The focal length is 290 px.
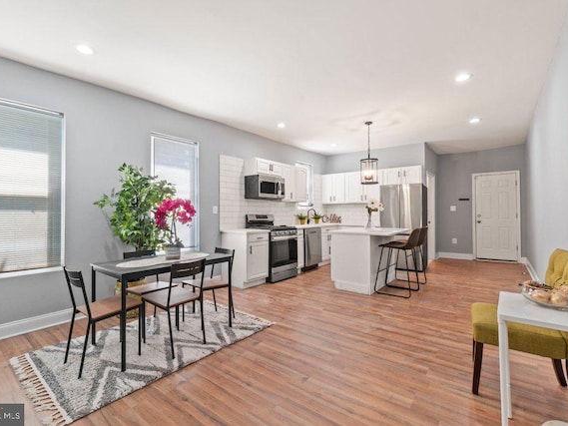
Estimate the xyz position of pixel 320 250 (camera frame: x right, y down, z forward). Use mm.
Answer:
(770, 805, 6214)

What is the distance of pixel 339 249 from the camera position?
4.49 metres

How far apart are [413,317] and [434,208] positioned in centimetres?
481

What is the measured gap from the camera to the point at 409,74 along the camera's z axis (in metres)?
3.31

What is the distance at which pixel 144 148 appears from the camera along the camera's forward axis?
3.86 metres

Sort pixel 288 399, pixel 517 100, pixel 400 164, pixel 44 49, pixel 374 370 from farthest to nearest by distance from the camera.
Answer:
pixel 400 164 → pixel 517 100 → pixel 44 49 → pixel 374 370 → pixel 288 399

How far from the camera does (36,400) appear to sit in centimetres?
179

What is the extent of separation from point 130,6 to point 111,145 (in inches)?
72.1

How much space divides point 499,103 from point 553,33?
5.76 ft

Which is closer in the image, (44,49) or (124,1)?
(124,1)

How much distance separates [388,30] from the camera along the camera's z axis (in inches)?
98.9

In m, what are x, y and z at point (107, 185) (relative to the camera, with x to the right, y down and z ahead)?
(-2.16, -0.34, 3.47)

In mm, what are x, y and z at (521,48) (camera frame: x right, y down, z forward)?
(2232, -1552, 2823)

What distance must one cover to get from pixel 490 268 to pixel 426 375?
507 centimetres

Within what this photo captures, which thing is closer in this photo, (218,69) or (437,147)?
(218,69)

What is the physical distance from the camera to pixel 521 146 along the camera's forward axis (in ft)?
22.2

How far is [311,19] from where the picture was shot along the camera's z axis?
235cm

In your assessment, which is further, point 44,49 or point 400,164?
point 400,164

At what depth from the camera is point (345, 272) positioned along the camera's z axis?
4.42 m

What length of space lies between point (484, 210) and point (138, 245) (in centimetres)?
753

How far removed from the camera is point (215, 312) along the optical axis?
3365 mm

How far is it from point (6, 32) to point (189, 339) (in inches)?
122

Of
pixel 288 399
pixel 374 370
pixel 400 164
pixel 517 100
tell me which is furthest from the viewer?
pixel 400 164
